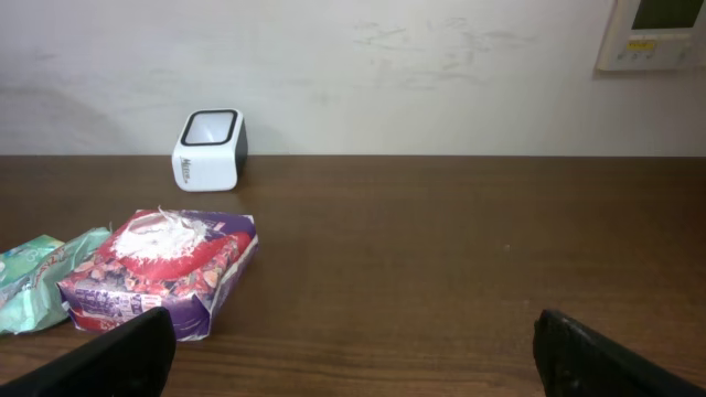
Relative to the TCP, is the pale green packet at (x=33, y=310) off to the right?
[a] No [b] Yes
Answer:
a
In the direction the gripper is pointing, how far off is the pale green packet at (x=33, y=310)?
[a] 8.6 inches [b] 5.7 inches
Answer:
b
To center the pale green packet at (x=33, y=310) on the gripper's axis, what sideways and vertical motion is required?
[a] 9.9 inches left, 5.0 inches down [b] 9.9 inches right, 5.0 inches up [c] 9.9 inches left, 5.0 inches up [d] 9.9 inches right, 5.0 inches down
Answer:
a
